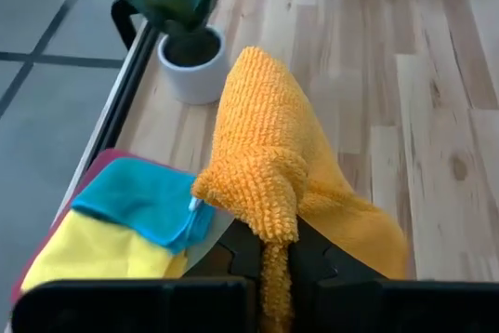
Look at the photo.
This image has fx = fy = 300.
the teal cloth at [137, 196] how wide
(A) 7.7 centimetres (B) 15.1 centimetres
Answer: (A) 7.7 centimetres
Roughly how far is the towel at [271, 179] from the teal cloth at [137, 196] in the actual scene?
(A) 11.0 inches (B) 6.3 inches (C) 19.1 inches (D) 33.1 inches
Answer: (A) 11.0 inches
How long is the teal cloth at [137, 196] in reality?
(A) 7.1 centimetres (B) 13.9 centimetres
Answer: (B) 13.9 centimetres
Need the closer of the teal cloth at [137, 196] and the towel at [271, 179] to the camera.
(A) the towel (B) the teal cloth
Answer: (A) the towel
